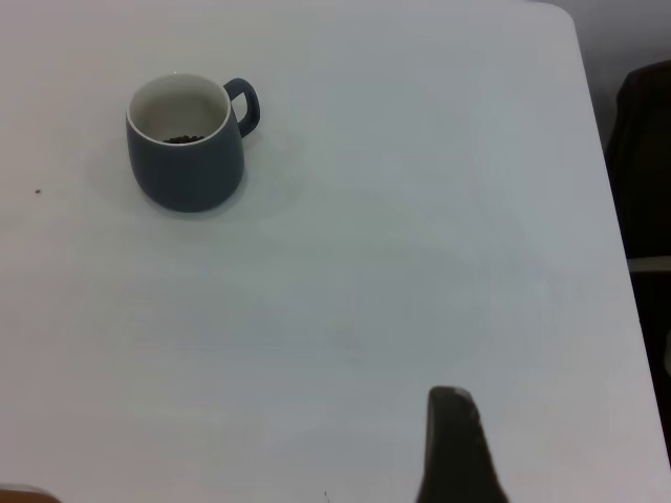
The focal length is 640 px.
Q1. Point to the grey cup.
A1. (187, 158)

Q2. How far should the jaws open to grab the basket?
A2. Not found.

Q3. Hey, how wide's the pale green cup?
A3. Not found.

